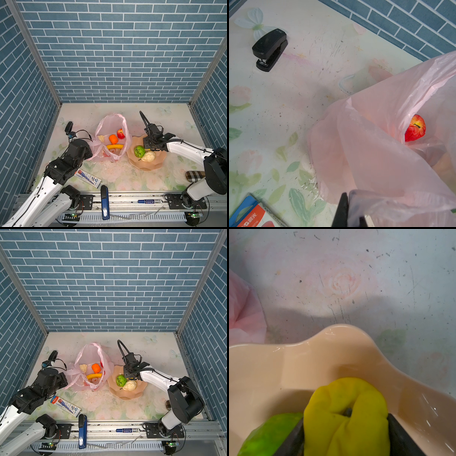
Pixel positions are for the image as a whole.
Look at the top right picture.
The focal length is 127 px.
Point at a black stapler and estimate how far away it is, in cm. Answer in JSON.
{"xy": [270, 49], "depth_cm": 28.4}
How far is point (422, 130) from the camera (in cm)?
31.7
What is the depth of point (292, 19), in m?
0.388
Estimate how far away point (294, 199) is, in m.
0.245
